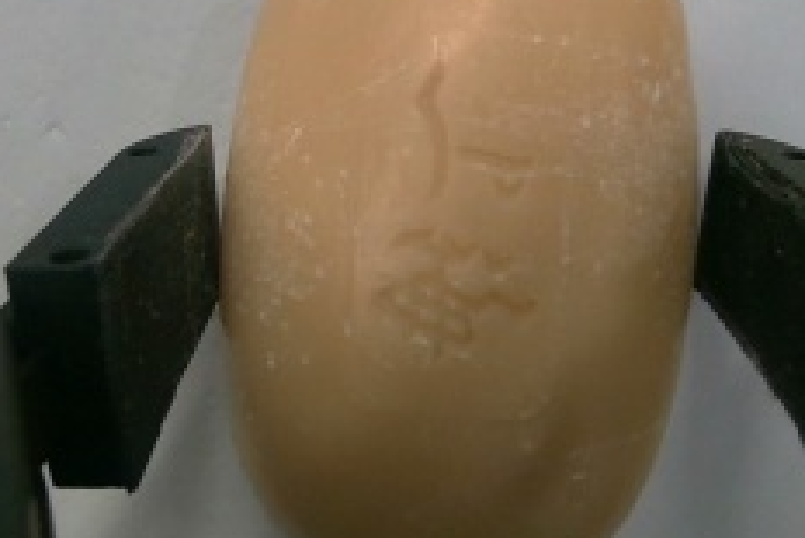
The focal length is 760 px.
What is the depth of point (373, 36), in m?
0.084
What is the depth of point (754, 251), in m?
0.089
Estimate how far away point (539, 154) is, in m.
0.081
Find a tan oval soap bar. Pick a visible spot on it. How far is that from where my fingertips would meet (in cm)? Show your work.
Where the fingertips would meet: at (446, 165), depth ≈ 10.8 cm
Tan oval soap bar: at (459, 189), depth ≈ 8.0 cm
Ahead = object depth − fingertip depth = 8.0 − 10.8 = -2.8 cm
Right of the fingertips ≈ 0.0 cm
Down from the fingertips ≈ 0.4 cm
Distance = √(ahead² + right² + down²) = √((-2.8)² + 0.0² + 0.4²) = 2.8 cm
